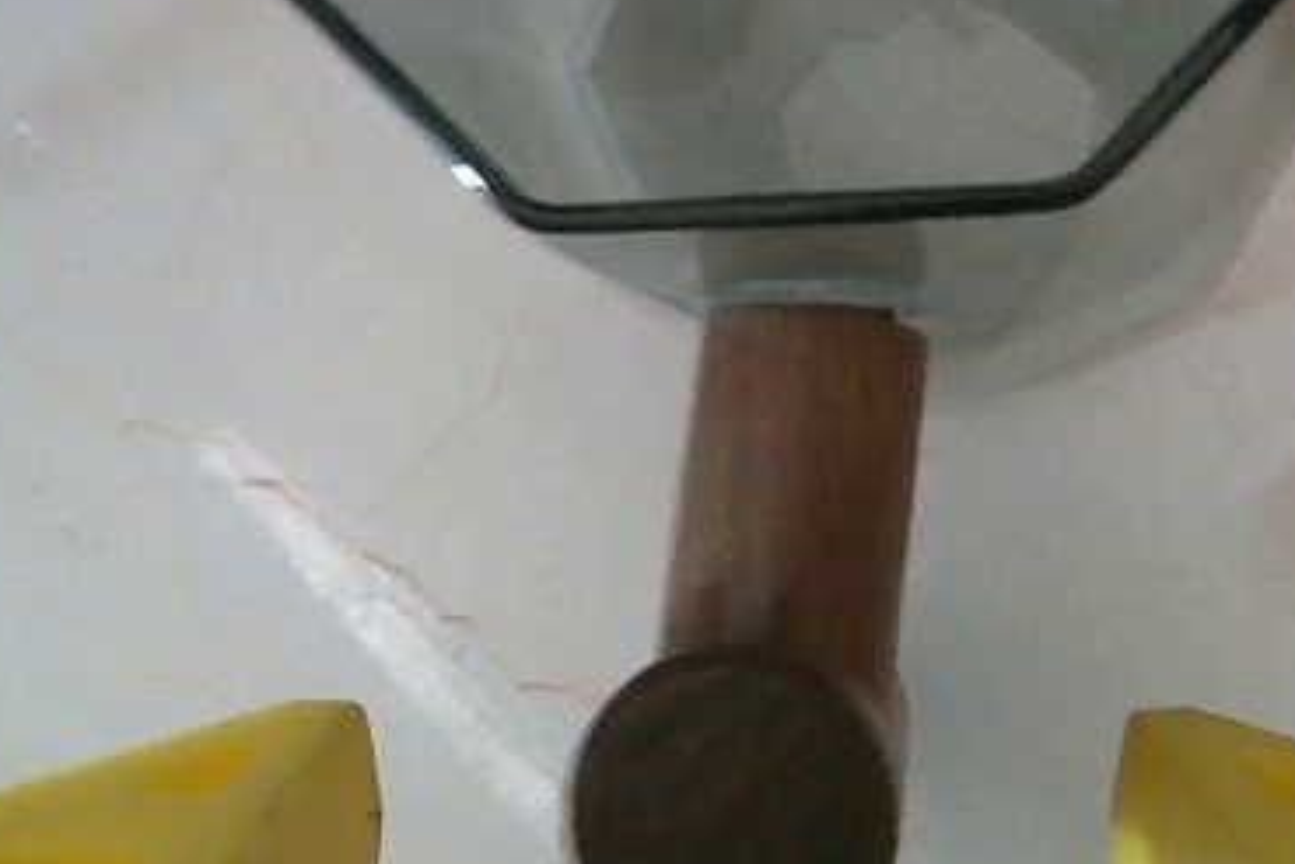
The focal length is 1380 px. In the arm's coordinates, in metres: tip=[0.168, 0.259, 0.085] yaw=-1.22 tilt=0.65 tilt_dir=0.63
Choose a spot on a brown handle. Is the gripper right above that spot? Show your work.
Brown handle: pixel (743, 760)
Spot straight below the gripper: (744, 771)
Offset right in the picture ≈ 0.004 m
Offset up in the picture ≈ 0.004 m
Picture right, in the arm's axes = (cos(yaw), sin(yaw)) = (cos(-1.22), sin(-1.22)) = (0.344, -0.939)
Picture up, in the arm's axes = (-sin(yaw), cos(yaw)) = (0.939, 0.344)
Move = offset right × picture right + offset up × picture up = 0.004 × (0.344, -0.939) + 0.004 × (0.939, 0.344) = (0.005, -0.002) m
Target = tip + move = (0.168, 0.259) + (0.005, -0.002) = (0.173, 0.257) m
Length of the move = √(0.005² + (-0.002)²) = 0.005 m
Lined up (within 0.02 m)? 0.005 < 0.02, so yes
